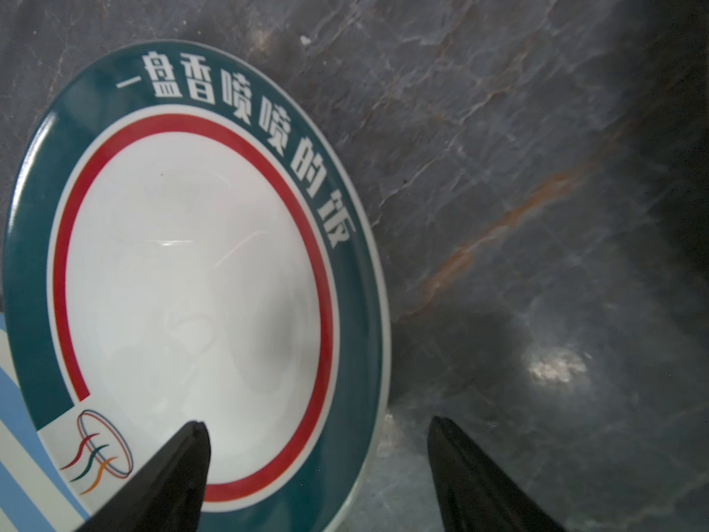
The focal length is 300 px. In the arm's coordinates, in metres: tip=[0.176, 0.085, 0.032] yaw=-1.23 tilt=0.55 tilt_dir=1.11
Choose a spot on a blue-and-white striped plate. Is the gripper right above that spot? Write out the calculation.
Blue-and-white striped plate: at (4, 488)
Spot straight below the gripper: (325, 416)
Offset right in the picture ≈ -0.259 m
Offset up in the picture ≈ -0.113 m
Picture right, in the arm's axes = (cos(yaw), sin(yaw)) = (cos(-1.23), sin(-1.23)) = (0.334, -0.942)
Picture up, in the arm's axes = (-sin(yaw), cos(yaw)) = (0.942, 0.334)
Move = offset right · picture right + offset up · picture up = -0.259 · (0.334, -0.942) + (-0.113) · (0.942, 0.334) = (-0.193, 0.206) m
New position = tip + move = (0.176, 0.085) + (-0.193, 0.206) = (-0.017, 0.291) m
Length of the move = √((-0.193)² + 0.206²) = 0.282 m
Lined up (within 0.02 m)? 0.282 ≥ 0.02, so no
